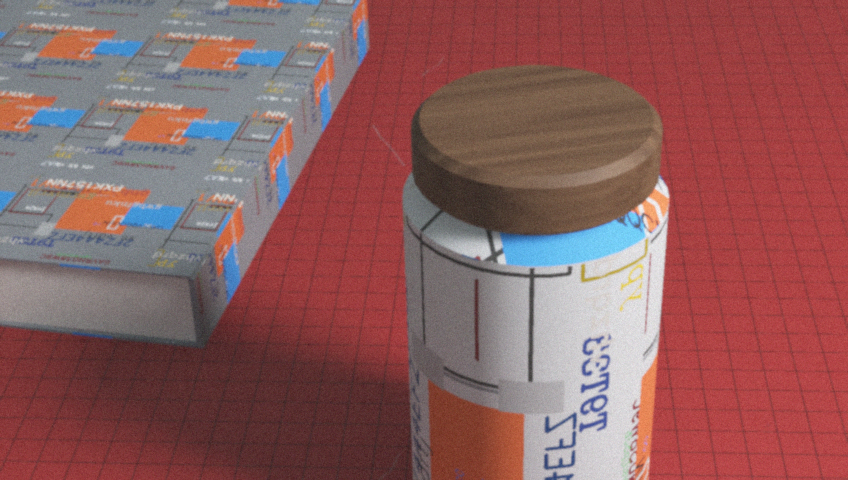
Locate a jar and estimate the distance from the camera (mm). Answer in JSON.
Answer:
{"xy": [534, 276], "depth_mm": 323}

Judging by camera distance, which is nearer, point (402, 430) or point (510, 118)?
point (510, 118)

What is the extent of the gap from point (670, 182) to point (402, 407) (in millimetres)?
158

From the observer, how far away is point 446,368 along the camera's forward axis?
34.7 centimetres

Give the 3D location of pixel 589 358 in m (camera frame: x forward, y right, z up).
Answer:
(0.337, 0.037, -0.027)

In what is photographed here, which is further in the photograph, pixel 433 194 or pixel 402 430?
pixel 402 430

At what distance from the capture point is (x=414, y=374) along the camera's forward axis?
1.195 ft

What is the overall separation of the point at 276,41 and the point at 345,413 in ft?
0.66

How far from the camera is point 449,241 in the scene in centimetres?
32.9

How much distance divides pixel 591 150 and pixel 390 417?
0.14m

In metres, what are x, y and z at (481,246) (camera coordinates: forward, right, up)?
(0.325, 0.013, -0.001)

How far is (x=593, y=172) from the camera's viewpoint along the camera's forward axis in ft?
1.04

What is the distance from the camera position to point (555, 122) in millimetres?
334

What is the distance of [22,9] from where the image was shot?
2.029ft

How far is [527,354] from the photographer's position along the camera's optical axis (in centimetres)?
33.4

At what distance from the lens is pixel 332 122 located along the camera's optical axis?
1.920ft

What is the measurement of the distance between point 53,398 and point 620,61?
0.953 feet

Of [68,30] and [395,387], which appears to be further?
[68,30]
